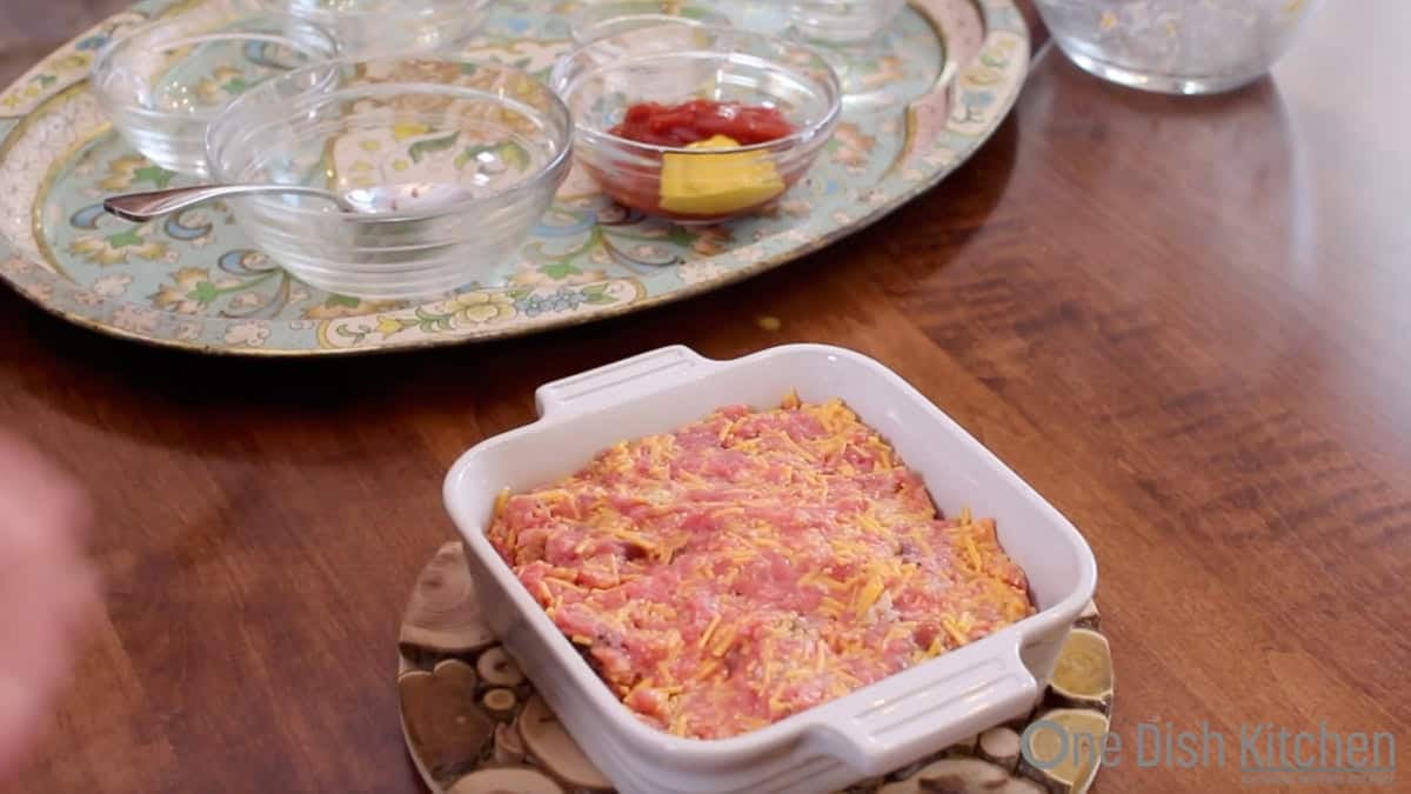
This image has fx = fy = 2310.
Input: The small glass bowl with ketchup at pixel (696, 118): how wide? Measure in millimeters.
Output: The small glass bowl with ketchup at pixel (696, 118): about 93 mm.
Input: What is the length of the clear glass bowl at pixel (395, 149) at its widest or tallest, whichever is longer? Measure in millimeters.
Output: Roughly 123 mm at its longest.
Input: How far away does the small glass bowl with ketchup at pixel (696, 118) sit from the point where this was shot? Measure in millimeters.
Output: About 791 mm.
Input: Estimate how far from the lens the metal spoon is. Measure in millimeters.
Output: Close to 756 mm.
